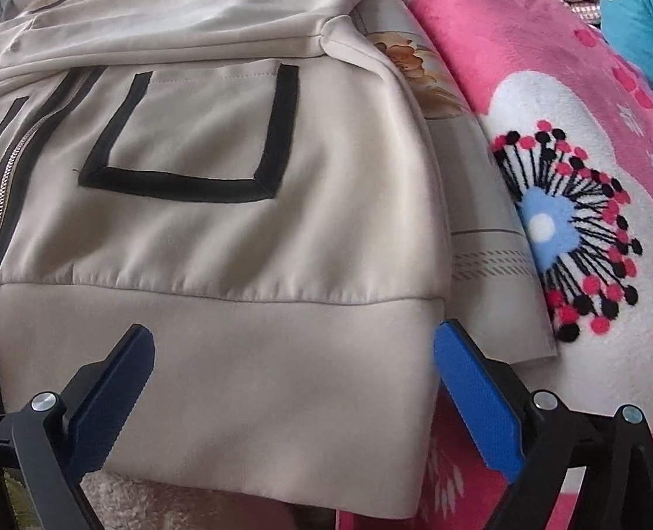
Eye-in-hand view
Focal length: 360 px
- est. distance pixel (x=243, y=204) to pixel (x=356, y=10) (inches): 9.2
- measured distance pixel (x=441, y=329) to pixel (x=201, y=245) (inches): 4.2
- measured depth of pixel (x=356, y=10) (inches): 10.5
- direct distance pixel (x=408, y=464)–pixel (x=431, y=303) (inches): 2.5
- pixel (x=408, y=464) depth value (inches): 4.7
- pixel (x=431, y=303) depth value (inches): 5.5
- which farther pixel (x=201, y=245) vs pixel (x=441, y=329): pixel (x=201, y=245)
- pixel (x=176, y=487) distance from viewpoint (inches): 5.2
